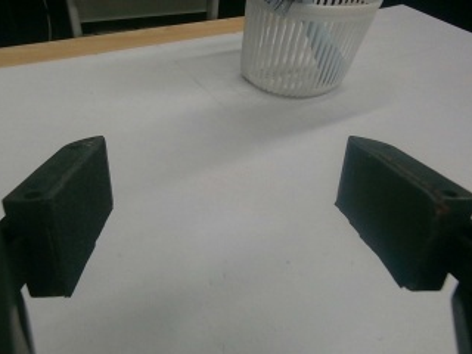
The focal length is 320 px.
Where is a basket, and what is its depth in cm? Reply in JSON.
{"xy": [301, 40], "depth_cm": 29.6}
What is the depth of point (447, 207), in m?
0.070
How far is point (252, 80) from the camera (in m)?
0.348
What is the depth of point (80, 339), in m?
0.158
